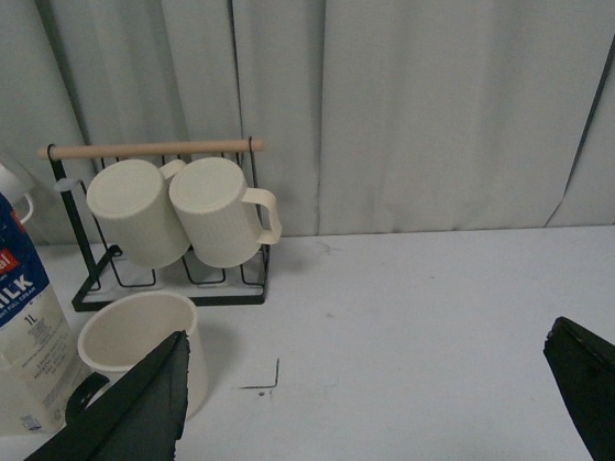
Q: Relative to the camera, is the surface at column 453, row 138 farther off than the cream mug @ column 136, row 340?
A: yes
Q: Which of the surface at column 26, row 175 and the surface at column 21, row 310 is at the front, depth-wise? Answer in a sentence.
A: The surface at column 21, row 310 is closer.
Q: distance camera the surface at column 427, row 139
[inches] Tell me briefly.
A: Looks like 21.0 in.
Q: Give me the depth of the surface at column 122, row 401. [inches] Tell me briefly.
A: 2.9 in.
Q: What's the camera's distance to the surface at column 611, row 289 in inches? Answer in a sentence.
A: The camera is 20.2 in from the surface at column 611, row 289.
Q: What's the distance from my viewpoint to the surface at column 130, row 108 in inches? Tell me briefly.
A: Approximately 19.4 in.
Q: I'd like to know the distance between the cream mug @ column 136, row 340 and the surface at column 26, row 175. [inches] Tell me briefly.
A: Just about 10.7 in.
